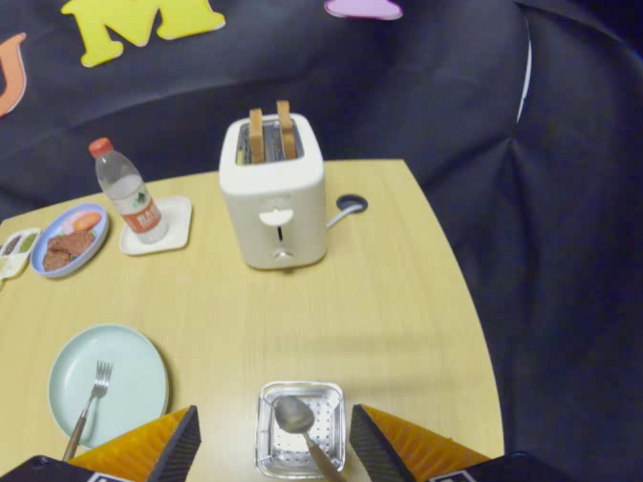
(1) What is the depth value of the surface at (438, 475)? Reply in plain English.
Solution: The distance between the camera and the surface at (438, 475) comes out to 6.6 centimetres.
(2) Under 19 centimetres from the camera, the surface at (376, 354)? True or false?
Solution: false
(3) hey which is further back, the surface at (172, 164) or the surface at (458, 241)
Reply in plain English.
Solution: Looking at the surface at (172, 164) and the surface at (458, 241), the one further back is the surface at (458, 241).
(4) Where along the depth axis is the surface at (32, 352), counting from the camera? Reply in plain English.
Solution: Measured from the camera, the surface at (32, 352) is 30.7 centimetres away.
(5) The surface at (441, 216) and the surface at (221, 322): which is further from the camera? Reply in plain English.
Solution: As for the surface at (441, 216) and the surface at (221, 322), the farther away is the surface at (441, 216).
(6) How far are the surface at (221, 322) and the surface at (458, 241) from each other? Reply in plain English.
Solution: The real-world distance between the surface at (221, 322) and the surface at (458, 241) is approximately 79.3 centimetres.
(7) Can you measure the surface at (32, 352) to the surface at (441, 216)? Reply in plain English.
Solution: The surface at (441, 216) lies at a distance from the surface at (32, 352) of about 106.3 centimetres.
